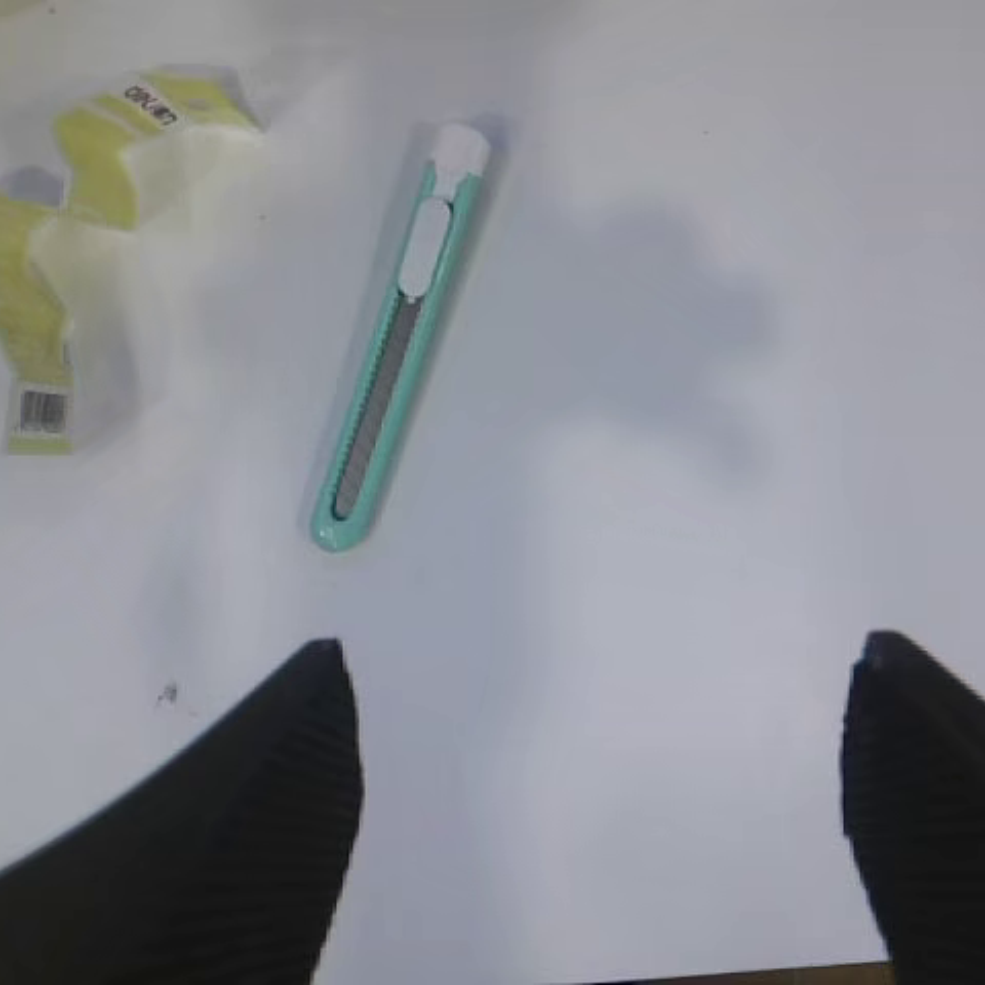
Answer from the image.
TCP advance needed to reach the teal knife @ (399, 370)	17.4 centimeters
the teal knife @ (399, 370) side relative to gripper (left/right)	left
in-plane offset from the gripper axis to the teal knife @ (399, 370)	5.3 centimeters left; 2.4 centimeters down
